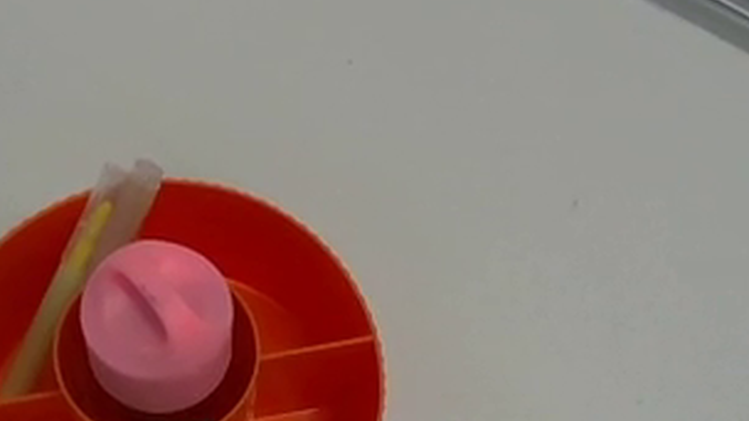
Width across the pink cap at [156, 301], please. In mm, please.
~41mm
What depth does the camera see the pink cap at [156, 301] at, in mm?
~255mm
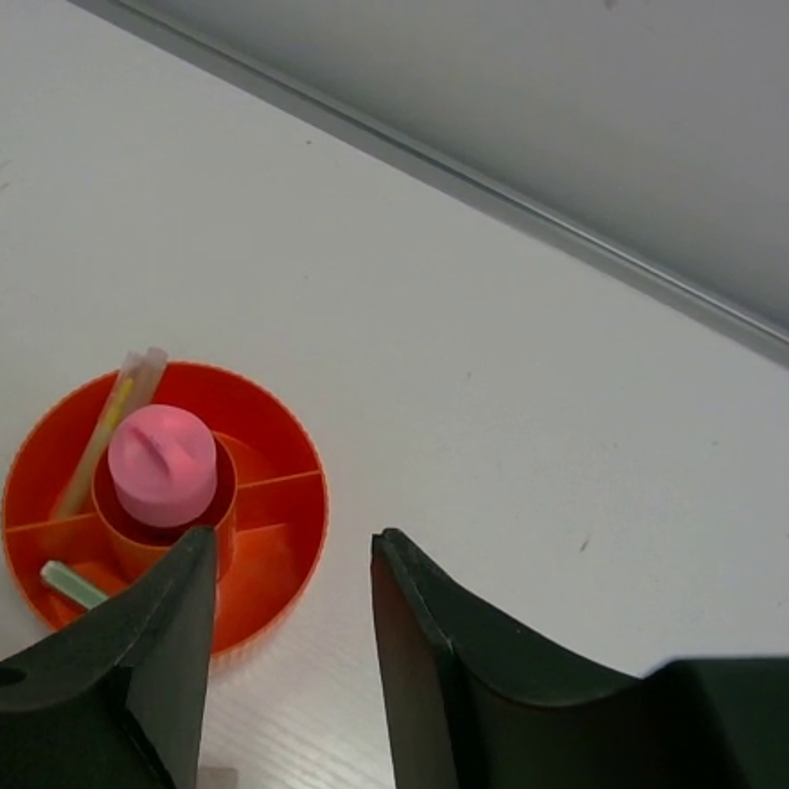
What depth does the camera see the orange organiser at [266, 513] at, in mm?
~365mm
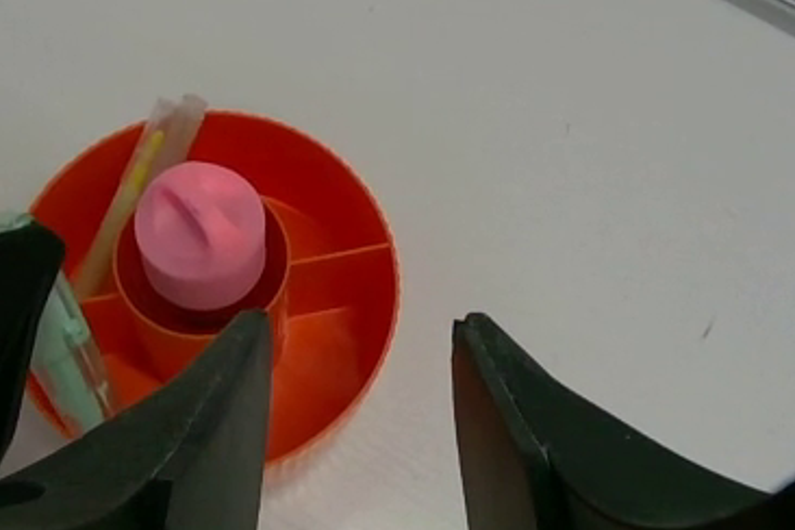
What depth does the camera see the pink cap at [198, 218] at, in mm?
~264mm
